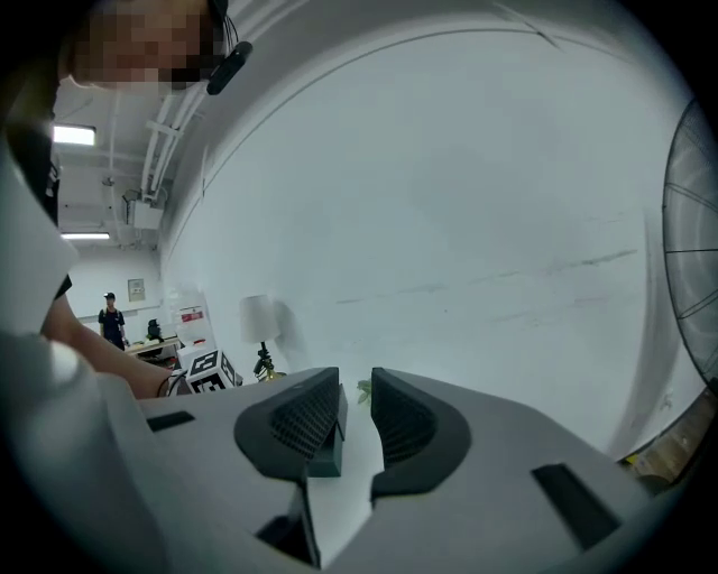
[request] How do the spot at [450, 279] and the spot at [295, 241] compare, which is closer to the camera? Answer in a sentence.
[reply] The spot at [450, 279] is closest.
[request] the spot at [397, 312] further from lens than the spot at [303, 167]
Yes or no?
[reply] No
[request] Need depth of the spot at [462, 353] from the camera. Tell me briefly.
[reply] 0.379 m, roughly.
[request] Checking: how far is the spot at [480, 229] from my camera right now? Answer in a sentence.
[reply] I'd say 0.347 m.
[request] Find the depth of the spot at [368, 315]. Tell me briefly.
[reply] Close to 0.494 m.
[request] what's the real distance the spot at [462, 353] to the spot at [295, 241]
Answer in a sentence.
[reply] I get 0.656 m.
